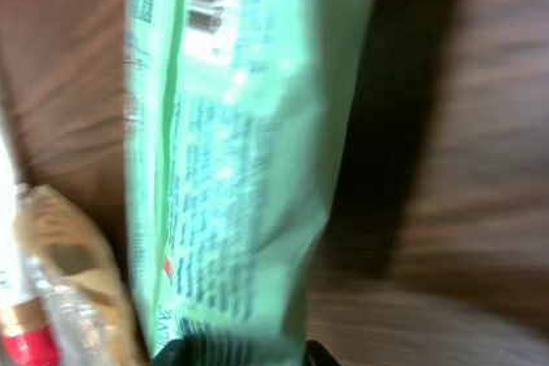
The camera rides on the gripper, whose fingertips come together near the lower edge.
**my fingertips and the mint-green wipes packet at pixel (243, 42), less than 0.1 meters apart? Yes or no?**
yes

